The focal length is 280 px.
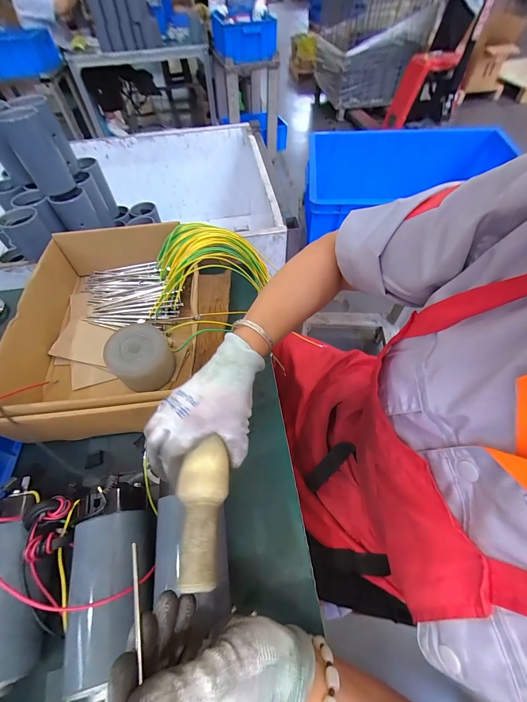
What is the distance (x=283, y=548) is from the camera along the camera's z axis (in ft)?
1.038

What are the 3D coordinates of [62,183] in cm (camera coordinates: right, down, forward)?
(-43.9, -36.0, 60.2)

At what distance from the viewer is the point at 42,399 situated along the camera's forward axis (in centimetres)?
41.7

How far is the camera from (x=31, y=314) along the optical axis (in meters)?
0.432

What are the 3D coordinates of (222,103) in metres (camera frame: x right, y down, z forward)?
(-0.323, -1.845, 2.157)

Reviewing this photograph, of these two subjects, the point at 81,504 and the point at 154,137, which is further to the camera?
the point at 154,137

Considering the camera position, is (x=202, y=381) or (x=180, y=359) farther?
(x=180, y=359)

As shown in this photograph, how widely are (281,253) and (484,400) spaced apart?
1.745ft

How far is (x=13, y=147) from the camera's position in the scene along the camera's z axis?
0.532m

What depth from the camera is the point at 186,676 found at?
16.4cm

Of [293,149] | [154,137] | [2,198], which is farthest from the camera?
[293,149]

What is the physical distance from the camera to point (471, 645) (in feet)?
0.572

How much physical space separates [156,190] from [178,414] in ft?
3.570

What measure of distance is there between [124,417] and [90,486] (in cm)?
12.5

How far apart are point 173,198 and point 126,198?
0.579 ft

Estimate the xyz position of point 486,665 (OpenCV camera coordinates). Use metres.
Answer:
(0.136, 0.194, 0.166)

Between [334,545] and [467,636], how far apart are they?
221mm

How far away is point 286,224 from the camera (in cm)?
62.9

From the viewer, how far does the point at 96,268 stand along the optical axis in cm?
55.8

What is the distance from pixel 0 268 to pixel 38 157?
0.236 m

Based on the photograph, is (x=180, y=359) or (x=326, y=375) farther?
(x=326, y=375)

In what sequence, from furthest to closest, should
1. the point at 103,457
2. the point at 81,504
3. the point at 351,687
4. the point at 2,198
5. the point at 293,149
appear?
the point at 293,149 > the point at 2,198 > the point at 103,457 > the point at 81,504 > the point at 351,687

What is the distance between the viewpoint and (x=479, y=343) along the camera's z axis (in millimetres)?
201
